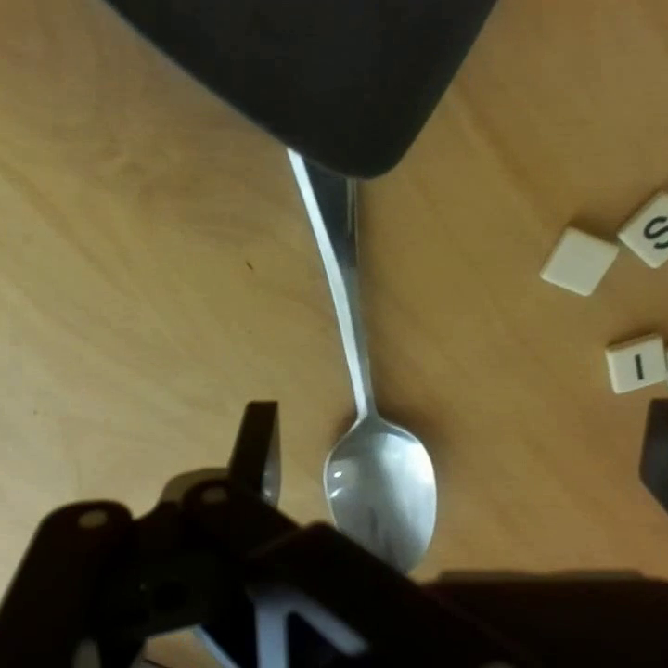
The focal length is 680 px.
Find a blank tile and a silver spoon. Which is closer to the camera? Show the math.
Blank tile: pixel (579, 263), depth: about 21.7 cm
Silver spoon: pixel (381, 483), depth: about 25.2 cm
Depths: 21.7 < 25.2
Answer: blank tile
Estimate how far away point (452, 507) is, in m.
0.272
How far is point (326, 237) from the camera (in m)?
0.207
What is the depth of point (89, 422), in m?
0.246
